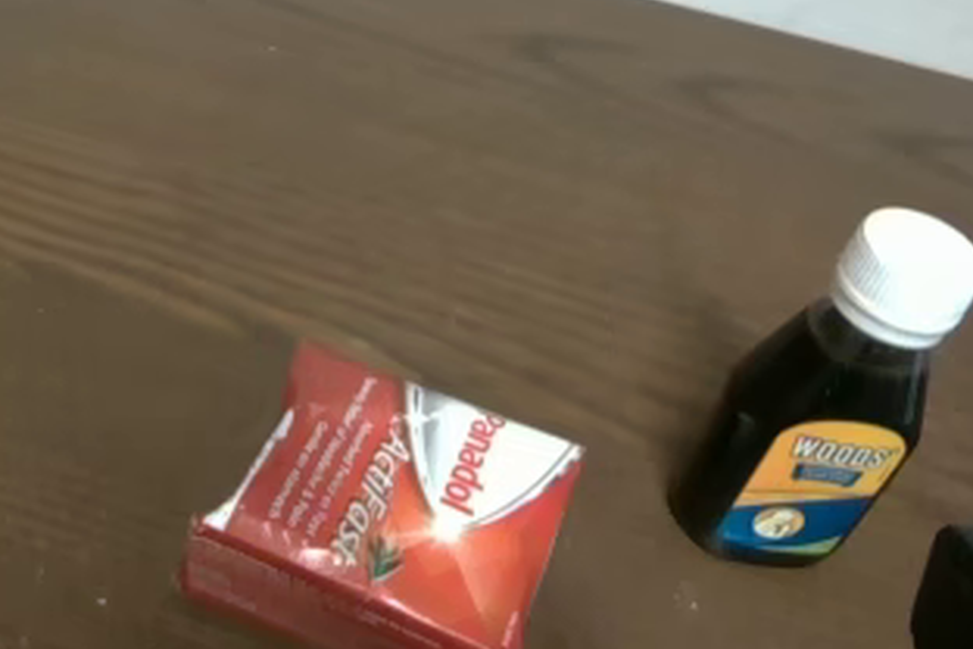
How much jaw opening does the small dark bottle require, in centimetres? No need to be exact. 5
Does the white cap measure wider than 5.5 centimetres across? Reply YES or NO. NO.
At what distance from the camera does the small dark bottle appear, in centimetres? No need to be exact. 26
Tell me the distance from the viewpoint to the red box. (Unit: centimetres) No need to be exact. 24
